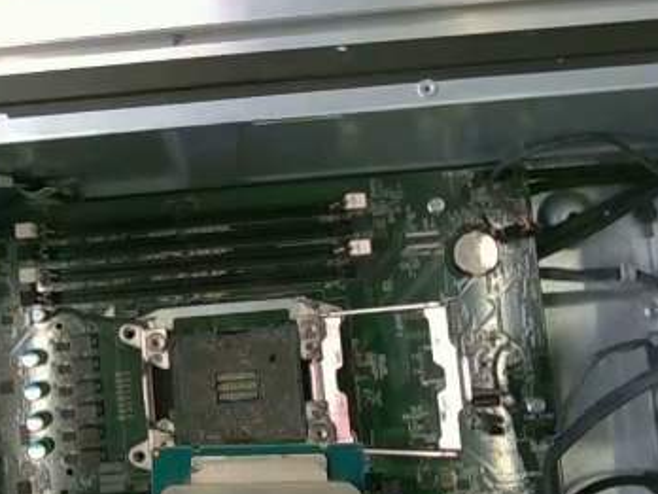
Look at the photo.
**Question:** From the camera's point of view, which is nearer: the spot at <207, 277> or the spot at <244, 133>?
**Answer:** The spot at <244, 133>.

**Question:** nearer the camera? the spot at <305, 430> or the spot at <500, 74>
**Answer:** I'd say the spot at <500, 74>.

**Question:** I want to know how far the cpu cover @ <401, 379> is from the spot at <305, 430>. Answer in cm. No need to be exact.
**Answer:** Just about 5 centimeters.

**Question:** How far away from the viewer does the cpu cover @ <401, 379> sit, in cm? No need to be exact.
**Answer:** Looks like 35 centimeters.

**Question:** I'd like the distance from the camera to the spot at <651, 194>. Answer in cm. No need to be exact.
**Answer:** The camera is 37 centimeters from the spot at <651, 194>.

